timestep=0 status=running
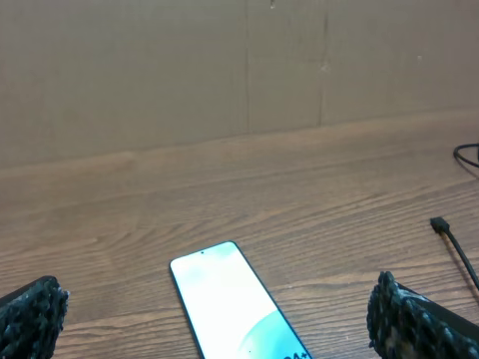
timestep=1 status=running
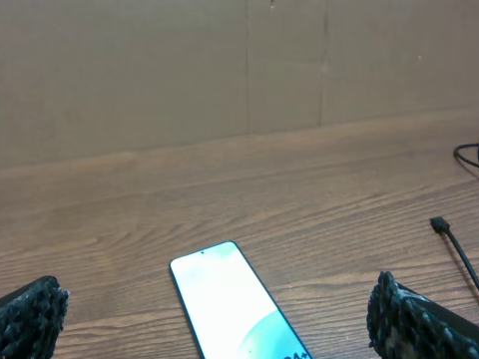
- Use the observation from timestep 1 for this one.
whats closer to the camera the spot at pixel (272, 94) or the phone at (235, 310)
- The phone at (235, 310) is nearer the lens.
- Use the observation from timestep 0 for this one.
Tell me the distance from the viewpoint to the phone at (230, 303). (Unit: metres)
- I'd estimate 0.29 m.
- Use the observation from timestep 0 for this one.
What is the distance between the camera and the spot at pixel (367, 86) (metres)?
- About 0.65 m from the camera.
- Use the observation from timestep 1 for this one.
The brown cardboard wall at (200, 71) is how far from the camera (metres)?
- 0.57 m from the camera.
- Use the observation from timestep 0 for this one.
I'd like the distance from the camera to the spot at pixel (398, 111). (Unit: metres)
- It's roughly 0.69 m from the lens.
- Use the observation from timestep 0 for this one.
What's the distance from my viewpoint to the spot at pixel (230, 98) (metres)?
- I'd say 0.60 m.
